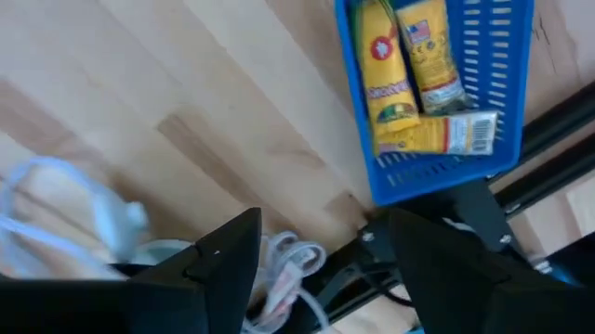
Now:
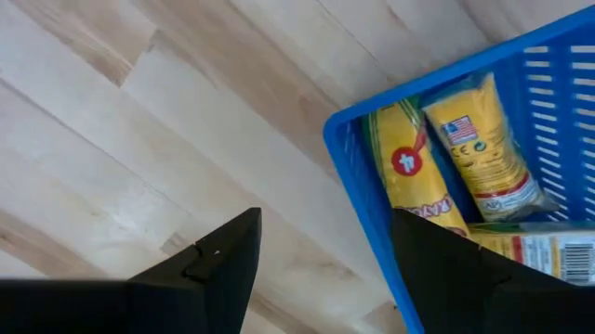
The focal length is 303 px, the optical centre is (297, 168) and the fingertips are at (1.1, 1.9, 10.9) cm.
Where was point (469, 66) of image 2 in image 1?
out of view
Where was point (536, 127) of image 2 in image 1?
[466, 42]
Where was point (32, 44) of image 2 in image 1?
out of view
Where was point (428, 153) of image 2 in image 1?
[396, 44]
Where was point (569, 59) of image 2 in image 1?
out of view
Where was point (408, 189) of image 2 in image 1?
[380, 71]
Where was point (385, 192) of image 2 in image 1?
[361, 77]
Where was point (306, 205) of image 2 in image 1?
[294, 94]
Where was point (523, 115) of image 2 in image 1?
[459, 31]
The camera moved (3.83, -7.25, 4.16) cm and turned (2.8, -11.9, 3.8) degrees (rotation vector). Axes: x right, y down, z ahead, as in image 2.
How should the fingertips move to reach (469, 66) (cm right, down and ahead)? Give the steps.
Match in image 1: out of view, so can't triangulate
Depth: about 10.5 cm
Right of the camera = (x - centre x) * depth / focal length = (469 - 297) * 10.5 / 303 = 6.0 cm
Down from the camera = (y - centre y) * depth / focal length = (66 - 168) * 10.5 / 303 = -3.5 cm
From the fingertips = (right, down, depth) - fingertips = (6.0, -3.5, 10.5) - (1.1, 1.9, 10.9) = (4.9, -5.4, -0.4) cm
Between the fingers? no
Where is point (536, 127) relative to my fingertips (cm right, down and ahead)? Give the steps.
Match in image 1: (466, 42)
Lens distortion: small
Corrected for the turn = (466, 42) rotated by (-2.8, 11.9, -3.8) degrees = (545, 27)
Shift in y = 27 - 127 = -100 px
Pixels from centre = 27 - 168 = -141 px
Depth = (focal length * move down - pixels from centre * move ahead) / shift = (303 * (-7.25) - (-141) * 4.16) / (-100) = (-2196.75 - (-586.56)) / (-100) = -1610.19 / (-100) = 16.1 cm
Right of the camera: about 12.9 cm
Down from the camera: about -2.2 cm
From the fingertips = (right, down, depth) - fingertips = (12.9, -2.2, 16.1) - (1.1, 1.9, 10.9) = (11.8, -4.1, 5.2) cm
Between the fingers? no
